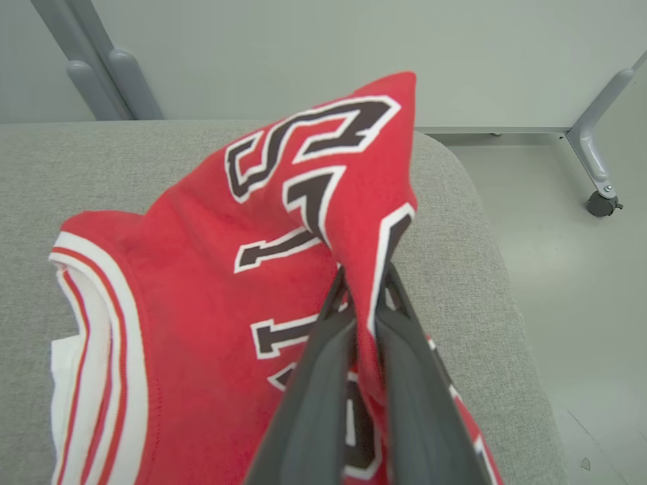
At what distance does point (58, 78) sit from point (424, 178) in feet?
2.058

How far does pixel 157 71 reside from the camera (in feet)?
1.878

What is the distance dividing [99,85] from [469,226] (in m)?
0.622

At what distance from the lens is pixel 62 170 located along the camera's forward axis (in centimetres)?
22.3

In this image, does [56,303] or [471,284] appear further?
[471,284]

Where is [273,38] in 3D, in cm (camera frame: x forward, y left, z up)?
(52.9, 7.9, 32.7)

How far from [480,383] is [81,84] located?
2.260 feet

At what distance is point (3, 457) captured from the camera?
152 millimetres

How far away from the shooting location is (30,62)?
0.525m

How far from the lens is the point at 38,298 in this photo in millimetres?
184

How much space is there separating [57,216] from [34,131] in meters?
0.079

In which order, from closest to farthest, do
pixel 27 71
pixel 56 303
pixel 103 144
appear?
pixel 56 303 → pixel 103 144 → pixel 27 71

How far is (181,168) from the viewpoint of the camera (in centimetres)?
23.4

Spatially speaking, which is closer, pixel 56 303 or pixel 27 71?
pixel 56 303

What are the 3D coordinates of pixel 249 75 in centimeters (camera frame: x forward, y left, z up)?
(58.6, 12.9, 29.2)

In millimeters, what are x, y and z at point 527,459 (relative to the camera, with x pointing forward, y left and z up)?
(170, -112, -120)

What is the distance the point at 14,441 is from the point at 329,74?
0.604 metres

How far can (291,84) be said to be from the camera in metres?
0.604

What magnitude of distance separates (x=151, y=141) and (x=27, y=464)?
0.194m

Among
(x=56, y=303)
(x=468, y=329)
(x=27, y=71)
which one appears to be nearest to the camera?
(x=56, y=303)

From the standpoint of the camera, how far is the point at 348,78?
23.41 inches

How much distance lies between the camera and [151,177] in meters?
0.227

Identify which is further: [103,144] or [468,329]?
[103,144]
